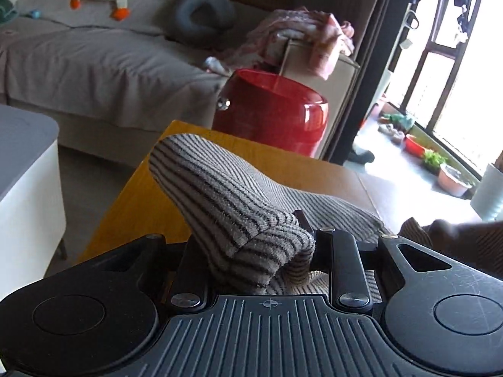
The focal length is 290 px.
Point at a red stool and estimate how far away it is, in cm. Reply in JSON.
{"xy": [269, 108], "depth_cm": 56.1}
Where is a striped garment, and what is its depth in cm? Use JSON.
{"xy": [237, 212], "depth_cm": 8.5}
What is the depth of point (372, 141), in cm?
250.9
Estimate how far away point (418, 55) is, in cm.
327.2
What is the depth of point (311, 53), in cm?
82.0
